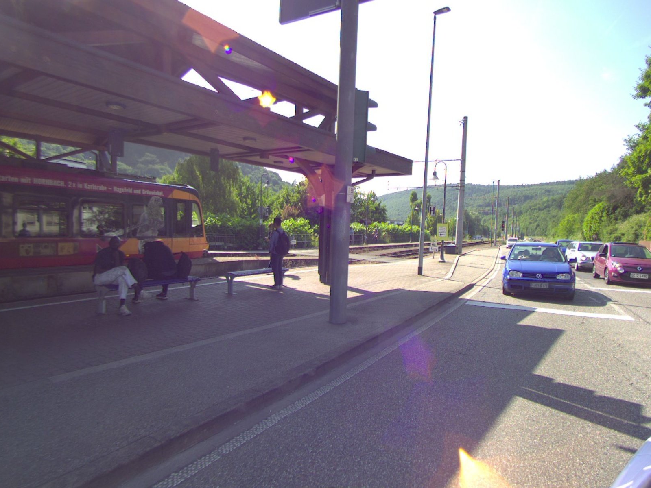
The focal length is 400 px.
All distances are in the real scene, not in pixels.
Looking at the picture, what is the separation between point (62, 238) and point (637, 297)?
16.8 m

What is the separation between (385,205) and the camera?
76156 mm

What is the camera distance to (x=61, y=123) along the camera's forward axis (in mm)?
7154

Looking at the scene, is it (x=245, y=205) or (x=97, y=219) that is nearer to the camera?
(x=97, y=219)

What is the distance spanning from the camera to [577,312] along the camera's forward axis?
8162mm

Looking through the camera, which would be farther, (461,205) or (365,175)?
(461,205)

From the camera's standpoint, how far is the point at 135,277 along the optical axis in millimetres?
6832

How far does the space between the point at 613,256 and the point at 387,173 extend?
29.3ft

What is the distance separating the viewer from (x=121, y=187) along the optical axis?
1468 centimetres

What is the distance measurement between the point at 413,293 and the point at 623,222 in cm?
6942

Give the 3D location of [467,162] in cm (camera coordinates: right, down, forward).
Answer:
(1150, -636, 3233)

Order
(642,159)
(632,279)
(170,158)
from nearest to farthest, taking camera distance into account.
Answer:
(170,158), (632,279), (642,159)

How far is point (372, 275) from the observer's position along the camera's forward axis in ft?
43.4

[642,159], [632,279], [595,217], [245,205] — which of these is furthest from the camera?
[595,217]

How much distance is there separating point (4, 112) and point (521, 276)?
11.0 m

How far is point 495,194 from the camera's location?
2570 inches

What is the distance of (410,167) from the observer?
38.2 ft

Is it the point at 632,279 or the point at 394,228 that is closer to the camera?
the point at 632,279

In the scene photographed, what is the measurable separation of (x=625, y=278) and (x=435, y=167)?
10.7 metres

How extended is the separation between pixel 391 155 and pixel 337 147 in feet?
15.7

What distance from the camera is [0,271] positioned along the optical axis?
36.3 feet

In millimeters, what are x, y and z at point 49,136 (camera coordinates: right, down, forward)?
(-11717, -4413, 17456)

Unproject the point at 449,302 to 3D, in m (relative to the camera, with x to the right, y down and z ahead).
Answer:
(2.80, 1.27, 9.03)
